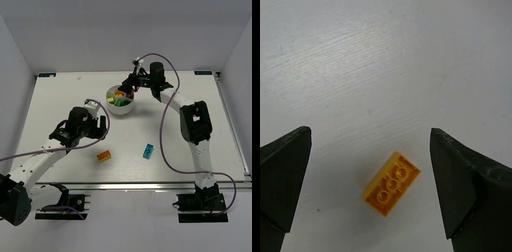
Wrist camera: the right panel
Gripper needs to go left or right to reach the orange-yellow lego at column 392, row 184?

right

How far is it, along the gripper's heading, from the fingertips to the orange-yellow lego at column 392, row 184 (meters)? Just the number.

0.021

